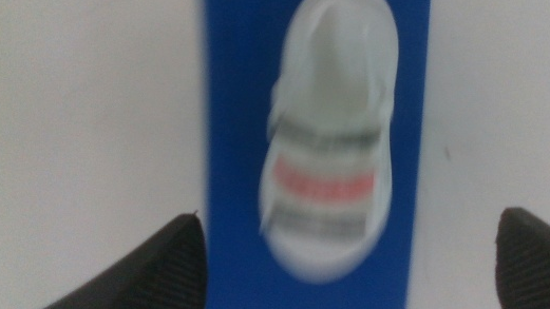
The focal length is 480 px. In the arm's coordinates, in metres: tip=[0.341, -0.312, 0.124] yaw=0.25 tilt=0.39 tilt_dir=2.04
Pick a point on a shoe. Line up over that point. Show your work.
Shoe: pixel (303, 207)
Going straight down, the gripper lands at: (365, 192)
Gap right in the picture ≈ -0.027 m
Gap up in the picture ≈ -0.005 m
Picture right, in the arm's axes = (cos(yaw), sin(yaw)) = (cos(0.25), sin(0.25)) = (0.969, 0.247)
Picture up, in the arm's axes = (-sin(yaw), cos(yaw)) = (-0.247, 0.969)
Move = gap right × picture right + gap up × picture up = -0.027 × (0.969, 0.247) + (-0.005) × (-0.247, 0.969) = (-0.025, -0.012) m
New position = tip + move = (0.341, -0.312) + (-0.025, -0.012) = (0.316, -0.324) m
Length of the move = √((-0.025)² + (-0.012)²) = 0.028 m
Already lined up (within 0.02 m)? 0.028 ≥ 0.02, so no
